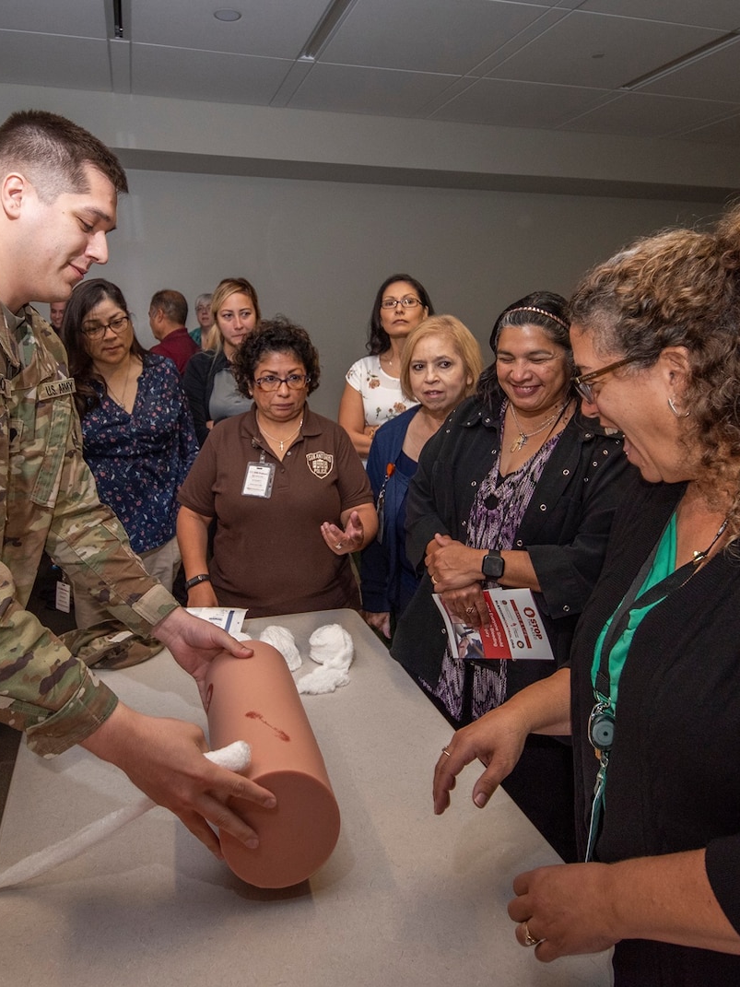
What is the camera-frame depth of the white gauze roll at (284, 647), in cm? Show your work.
Edge pixels: (264, 628), (301, 666)
Physical size parallel to the image plane ≈ 10.9 cm
Size in pixels = √((301 - 264)² + (666 - 628)²) = 53 px
Focal length ≈ 820 px
Depth = focal length × physical size / size in pixels = 820 × 10.9 / 53 = 168.6 cm
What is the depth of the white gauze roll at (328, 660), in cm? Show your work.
Edge pixels: (336, 624), (319, 694)
Physical size parallel to the image plane ≈ 14.7 cm
Size in pixels = √((336 - 319)² + (694 - 624)²) = 72 px
Depth = focal length × physical size / size in pixels = 820 × 14.7 / 72 = 167.4 cm
